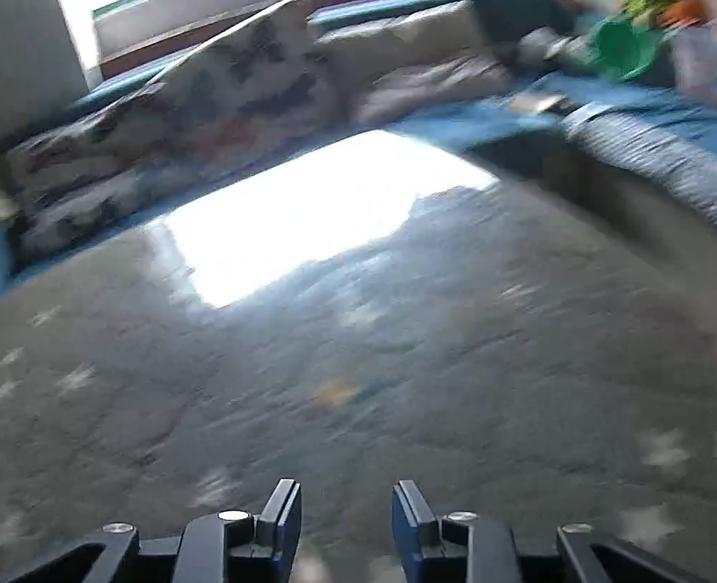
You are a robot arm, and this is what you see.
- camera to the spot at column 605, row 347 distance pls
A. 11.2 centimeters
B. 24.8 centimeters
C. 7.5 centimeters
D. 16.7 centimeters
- B
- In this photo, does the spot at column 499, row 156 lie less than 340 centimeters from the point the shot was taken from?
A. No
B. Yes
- B
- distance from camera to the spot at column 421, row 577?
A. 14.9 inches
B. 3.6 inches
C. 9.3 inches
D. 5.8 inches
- B
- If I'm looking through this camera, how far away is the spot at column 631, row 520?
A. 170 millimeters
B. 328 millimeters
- A
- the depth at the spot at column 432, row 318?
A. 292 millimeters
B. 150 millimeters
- A
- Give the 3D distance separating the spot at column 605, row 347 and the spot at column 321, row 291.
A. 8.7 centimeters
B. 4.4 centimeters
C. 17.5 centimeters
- C
